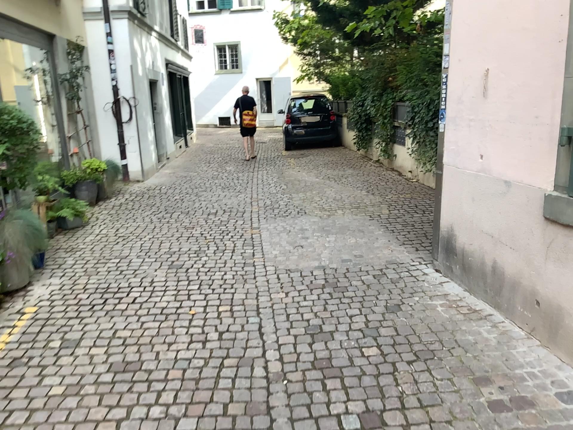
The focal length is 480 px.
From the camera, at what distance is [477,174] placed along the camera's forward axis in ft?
10.6

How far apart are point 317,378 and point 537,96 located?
1964 millimetres

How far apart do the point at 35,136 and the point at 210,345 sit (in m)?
2.35

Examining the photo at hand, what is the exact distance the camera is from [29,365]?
2697 mm

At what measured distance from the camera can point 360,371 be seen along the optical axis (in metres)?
2.59

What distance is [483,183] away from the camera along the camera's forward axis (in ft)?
10.4

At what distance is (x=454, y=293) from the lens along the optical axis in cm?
346

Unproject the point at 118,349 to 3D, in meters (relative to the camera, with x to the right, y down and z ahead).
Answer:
(-0.99, 0.81, 2.88)

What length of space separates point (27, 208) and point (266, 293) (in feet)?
6.66

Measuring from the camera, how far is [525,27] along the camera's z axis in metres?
2.68

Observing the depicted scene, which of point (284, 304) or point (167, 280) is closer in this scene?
point (284, 304)

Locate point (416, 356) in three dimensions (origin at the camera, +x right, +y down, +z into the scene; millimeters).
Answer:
(764, 799, 2697)

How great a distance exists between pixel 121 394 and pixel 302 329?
3.86 ft

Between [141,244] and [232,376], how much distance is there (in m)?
2.72

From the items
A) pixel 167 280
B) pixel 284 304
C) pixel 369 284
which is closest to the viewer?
pixel 284 304

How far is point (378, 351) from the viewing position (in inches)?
109

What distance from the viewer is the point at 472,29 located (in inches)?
124

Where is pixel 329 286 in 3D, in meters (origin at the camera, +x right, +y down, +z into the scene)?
(0.37, 0.56, 3.74)

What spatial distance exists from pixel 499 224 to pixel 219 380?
1.96 meters

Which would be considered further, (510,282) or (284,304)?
(284,304)

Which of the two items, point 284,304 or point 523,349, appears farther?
point 284,304

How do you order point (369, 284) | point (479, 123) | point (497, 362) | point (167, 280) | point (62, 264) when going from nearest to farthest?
point (497, 362)
point (479, 123)
point (369, 284)
point (167, 280)
point (62, 264)

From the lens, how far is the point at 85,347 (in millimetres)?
2898
